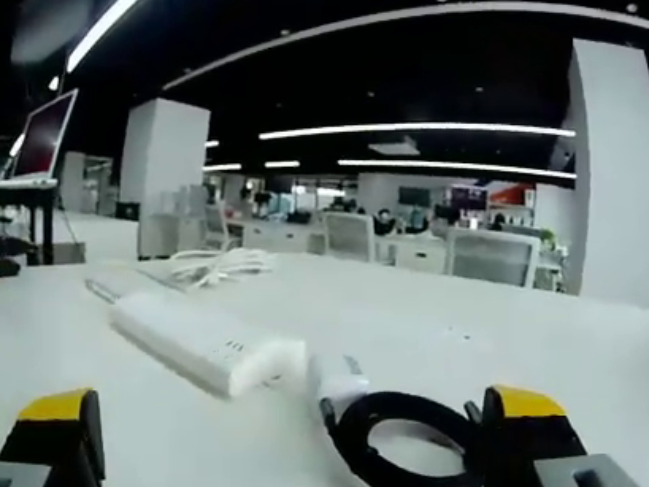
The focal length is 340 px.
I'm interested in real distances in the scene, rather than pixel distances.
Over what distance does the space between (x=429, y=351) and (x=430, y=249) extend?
203.5 cm

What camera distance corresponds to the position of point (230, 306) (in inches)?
17.77

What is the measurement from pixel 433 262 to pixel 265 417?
2197 mm

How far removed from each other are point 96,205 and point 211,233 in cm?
263.8

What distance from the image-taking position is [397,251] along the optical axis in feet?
7.922

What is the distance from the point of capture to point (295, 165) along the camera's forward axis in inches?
207.75

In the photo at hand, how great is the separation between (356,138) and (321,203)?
1.179 m

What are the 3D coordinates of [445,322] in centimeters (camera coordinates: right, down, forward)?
(17.8, 11.5, 46.1)

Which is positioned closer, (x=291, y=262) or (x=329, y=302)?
(x=329, y=302)

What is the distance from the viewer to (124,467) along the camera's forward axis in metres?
0.123

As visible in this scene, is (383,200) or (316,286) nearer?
(316,286)

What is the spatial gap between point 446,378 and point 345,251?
7.449 feet

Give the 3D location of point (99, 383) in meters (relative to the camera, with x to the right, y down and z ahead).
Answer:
(-0.167, 0.106, 0.195)

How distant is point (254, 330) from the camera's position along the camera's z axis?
28.3cm

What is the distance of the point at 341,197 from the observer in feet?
17.030

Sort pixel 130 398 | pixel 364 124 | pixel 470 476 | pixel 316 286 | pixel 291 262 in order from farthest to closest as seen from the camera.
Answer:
1. pixel 364 124
2. pixel 291 262
3. pixel 316 286
4. pixel 130 398
5. pixel 470 476

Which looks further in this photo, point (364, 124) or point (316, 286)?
point (364, 124)

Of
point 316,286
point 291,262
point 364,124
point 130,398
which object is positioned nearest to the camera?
point 130,398

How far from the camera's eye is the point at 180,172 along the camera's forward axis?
15.042 feet

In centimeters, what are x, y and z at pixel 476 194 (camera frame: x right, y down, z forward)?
(236.9, -76.0, 479.0)

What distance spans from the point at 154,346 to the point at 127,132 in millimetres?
5601

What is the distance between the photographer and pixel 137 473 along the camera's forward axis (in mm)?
122

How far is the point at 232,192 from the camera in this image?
17.559 feet
